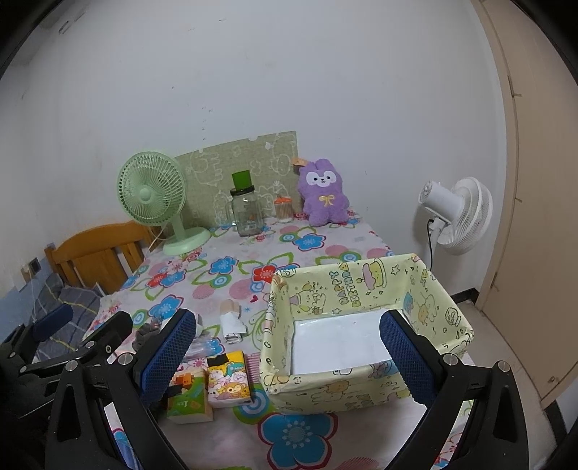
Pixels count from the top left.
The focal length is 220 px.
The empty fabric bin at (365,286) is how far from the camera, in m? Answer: about 0.281 m
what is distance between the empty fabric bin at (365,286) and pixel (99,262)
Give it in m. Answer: about 1.126 m
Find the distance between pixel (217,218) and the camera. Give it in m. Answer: about 0.773 m
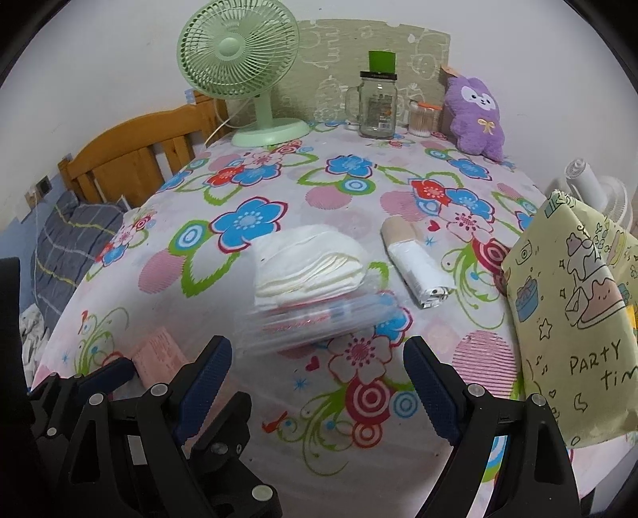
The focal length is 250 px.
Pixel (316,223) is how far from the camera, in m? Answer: about 0.240 m
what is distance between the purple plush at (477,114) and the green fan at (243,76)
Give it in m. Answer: about 0.454 m
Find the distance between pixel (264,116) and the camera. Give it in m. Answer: about 0.430 m
